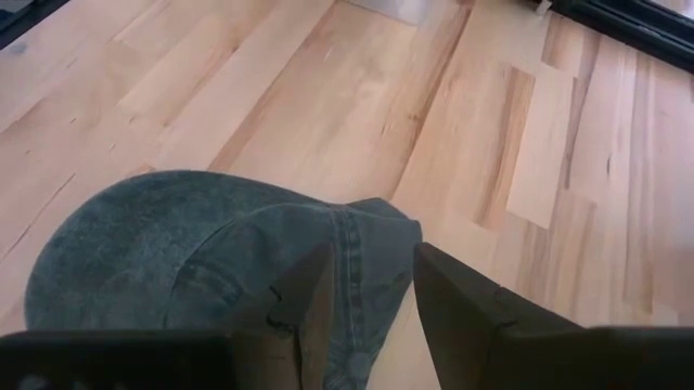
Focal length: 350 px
(1) relative position of the hat at (206, 260) wrt fingertips in gripper coords
Give it in millimeters.
Solution: 90 mm to the left; 49 mm down; 80 mm forward.
